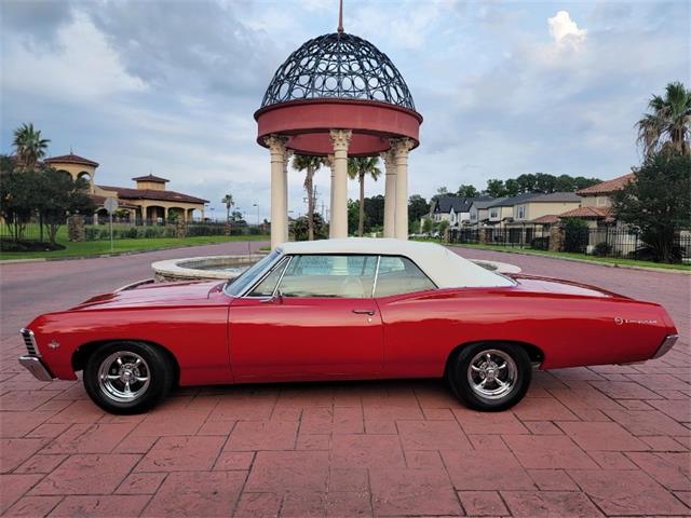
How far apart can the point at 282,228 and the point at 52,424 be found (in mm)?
11137

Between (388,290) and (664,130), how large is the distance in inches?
1432

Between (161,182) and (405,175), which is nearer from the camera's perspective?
(405,175)

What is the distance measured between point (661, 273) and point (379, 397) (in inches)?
704

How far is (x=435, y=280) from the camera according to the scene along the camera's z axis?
3.82 m

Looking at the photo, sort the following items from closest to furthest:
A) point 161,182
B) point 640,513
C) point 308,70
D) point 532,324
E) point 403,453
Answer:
point 640,513 < point 403,453 < point 532,324 < point 308,70 < point 161,182

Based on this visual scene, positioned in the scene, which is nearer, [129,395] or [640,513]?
[640,513]

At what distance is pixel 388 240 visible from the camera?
418cm

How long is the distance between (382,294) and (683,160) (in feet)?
83.2

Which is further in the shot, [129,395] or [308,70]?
[308,70]

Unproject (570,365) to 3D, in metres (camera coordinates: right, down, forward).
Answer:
(1.82, 0.86, 3.62)

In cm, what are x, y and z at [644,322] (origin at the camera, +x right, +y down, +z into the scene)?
(238, 50, 357)

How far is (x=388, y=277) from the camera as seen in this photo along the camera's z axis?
3787 millimetres

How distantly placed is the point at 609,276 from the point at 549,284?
12.8 metres

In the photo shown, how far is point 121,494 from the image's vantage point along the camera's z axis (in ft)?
8.32

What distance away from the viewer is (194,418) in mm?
3502

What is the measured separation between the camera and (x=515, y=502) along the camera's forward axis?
2.46 m

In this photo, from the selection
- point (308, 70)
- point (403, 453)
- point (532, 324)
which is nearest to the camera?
point (403, 453)

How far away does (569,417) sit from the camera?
140 inches

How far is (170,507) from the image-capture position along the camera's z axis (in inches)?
95.1

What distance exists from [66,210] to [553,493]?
99.6ft

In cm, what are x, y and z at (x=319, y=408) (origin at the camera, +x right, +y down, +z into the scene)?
(-22, 123, 367)

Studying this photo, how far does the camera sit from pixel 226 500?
2.47m
